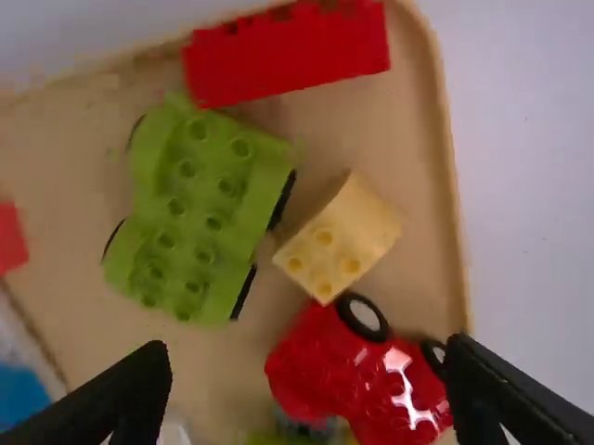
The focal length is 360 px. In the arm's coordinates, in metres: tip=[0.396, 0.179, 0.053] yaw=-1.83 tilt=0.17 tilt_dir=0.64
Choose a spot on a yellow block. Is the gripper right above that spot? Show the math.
Yellow block: pixel (339, 239)
Spot straight below the gripper: (325, 265)
Offset right in the image ≈ 0.005 m
Offset up in the image ≈ 0.011 m
Image right, in the arm's axes = (cos(yaw), sin(yaw)) = (cos(-1.83), sin(-1.83)) = (-0.256, -0.967)
Image up, in the arm's axes = (-sin(yaw), cos(yaw)) = (0.967, -0.256)
Move = offset right * image right + offset up * image up = 0.005 * (-0.256, -0.967) + 0.011 * (0.967, -0.256) = (0.009, -0.008) m
New position = tip + move = (0.396, 0.179) + (0.009, -0.008) = (0.405, 0.171) m
Length of the move = sqrt(0.009^2 + (-0.008)^2) = 0.012 m
Lined up (within 0.02 m)? 0.012 < 0.02, so yes
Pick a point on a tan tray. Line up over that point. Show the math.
Tan tray: pixel (450, 185)
Spot straight below the gripper: (325, 265)
Offset right in the image ≈ 0.049 m
Offset up in the image ≈ 0.029 m
Image right, in the arm's axes = (cos(yaw), sin(yaw)) = (cos(-1.83), sin(-1.83)) = (-0.256, -0.967)
Image up, in the arm's axes = (-sin(yaw), cos(yaw)) = (0.967, -0.256)
Move = offset right * image right + offset up * image up = 0.049 * (-0.256, -0.967) + 0.029 * (0.967, -0.256) = (0.015, -0.055) m
New position = tip + move = (0.396, 0.179) + (0.015, -0.055) = (0.411, 0.124) m
Length of the move = sqrt(0.015^2 + (-0.055)^2) = 0.057 m
Lined up before moving (within 0.02 m)? 0.057 >= 0.02, so no
